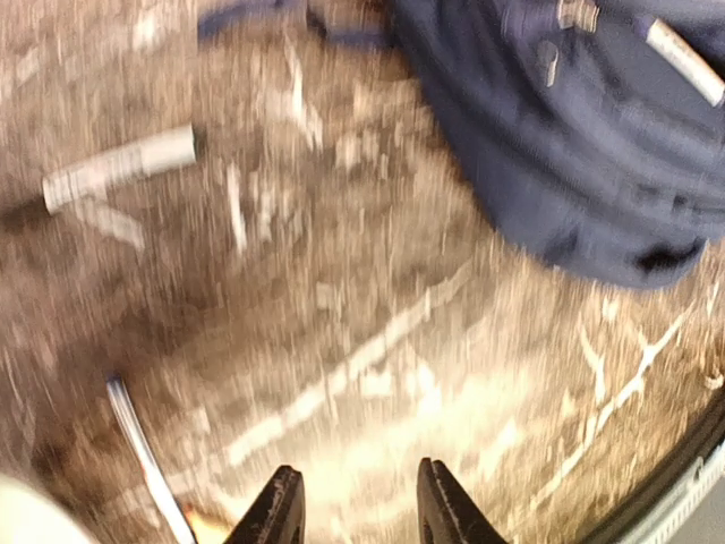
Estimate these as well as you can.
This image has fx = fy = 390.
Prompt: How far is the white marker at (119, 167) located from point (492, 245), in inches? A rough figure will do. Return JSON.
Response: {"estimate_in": 9}

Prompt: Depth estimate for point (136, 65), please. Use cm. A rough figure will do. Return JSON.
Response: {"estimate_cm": 19}

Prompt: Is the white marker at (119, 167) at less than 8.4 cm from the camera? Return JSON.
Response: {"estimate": false}

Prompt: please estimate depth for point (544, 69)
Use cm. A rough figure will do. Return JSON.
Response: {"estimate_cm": 15}

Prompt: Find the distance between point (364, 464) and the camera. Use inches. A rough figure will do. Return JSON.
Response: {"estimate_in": 8}

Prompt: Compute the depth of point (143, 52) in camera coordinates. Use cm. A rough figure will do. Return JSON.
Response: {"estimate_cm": 20}

